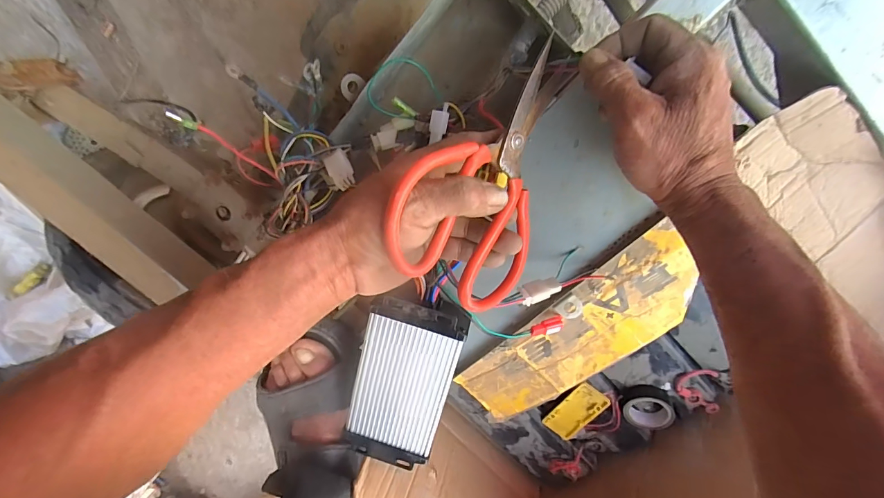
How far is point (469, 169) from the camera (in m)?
0.267
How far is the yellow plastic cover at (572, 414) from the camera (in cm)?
45.9
